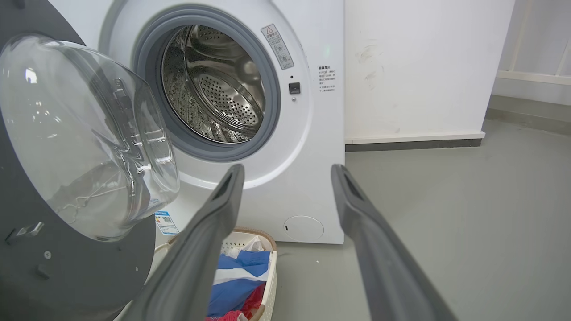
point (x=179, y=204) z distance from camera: 25.7in.
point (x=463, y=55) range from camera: 33.1in.
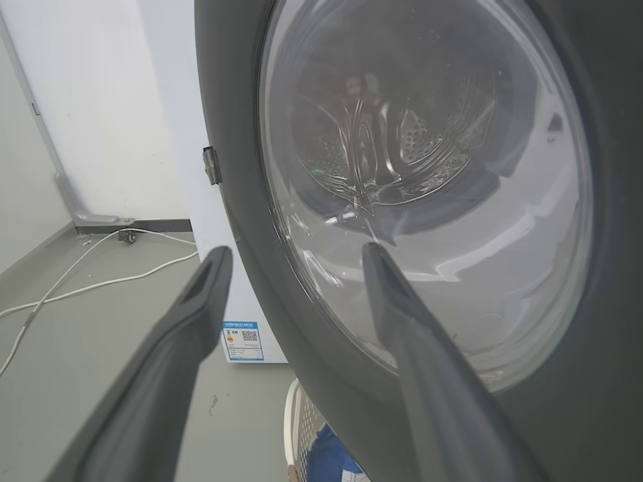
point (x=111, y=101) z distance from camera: 37.3in.
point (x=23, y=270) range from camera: 37.2in.
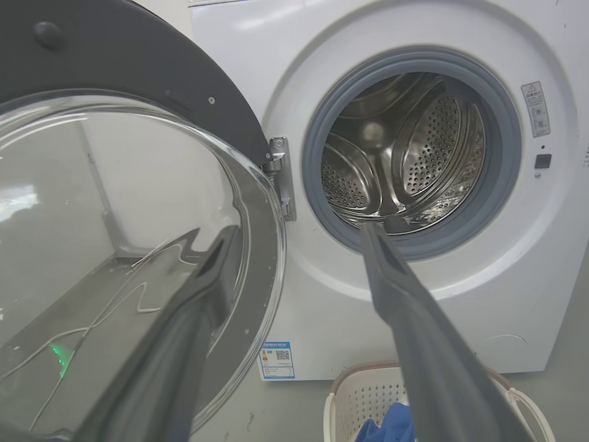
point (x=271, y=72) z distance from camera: 16.3in.
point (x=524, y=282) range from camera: 19.8in.
